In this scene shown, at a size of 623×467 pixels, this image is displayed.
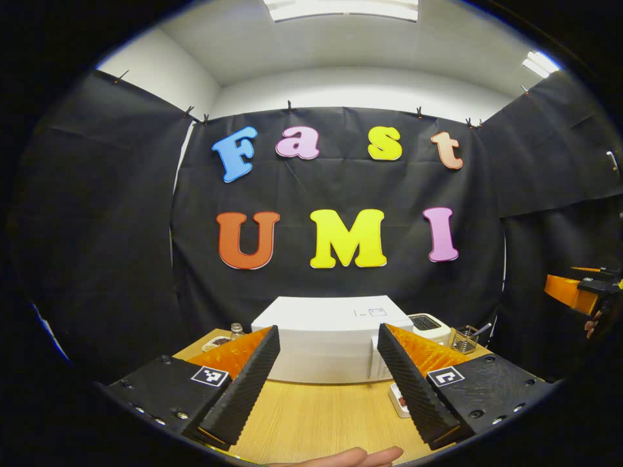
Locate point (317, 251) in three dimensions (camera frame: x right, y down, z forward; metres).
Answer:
(0.023, 0.088, 0.900)

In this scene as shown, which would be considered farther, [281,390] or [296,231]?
[296,231]

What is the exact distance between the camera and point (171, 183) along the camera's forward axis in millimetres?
849

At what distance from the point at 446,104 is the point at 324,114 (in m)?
0.910

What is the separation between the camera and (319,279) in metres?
0.885

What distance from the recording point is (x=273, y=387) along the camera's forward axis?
1.355 ft

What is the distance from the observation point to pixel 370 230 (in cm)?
89.8

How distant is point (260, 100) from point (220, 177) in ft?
3.290

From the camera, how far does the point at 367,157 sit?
94.5 cm

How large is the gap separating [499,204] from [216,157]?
1.535 metres

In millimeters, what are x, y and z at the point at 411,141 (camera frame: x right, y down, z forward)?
(529, -577, 937)

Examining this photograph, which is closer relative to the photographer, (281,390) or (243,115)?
(281,390)

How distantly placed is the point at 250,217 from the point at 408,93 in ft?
4.694

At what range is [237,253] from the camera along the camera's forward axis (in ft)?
2.935

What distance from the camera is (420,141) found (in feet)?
3.036

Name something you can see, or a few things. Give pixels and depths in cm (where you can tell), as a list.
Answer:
- wooden table (322, 421)
- white microwave (309, 314): 51.8 cm

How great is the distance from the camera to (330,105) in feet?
3.540

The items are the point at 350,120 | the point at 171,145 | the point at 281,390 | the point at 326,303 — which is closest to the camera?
the point at 281,390
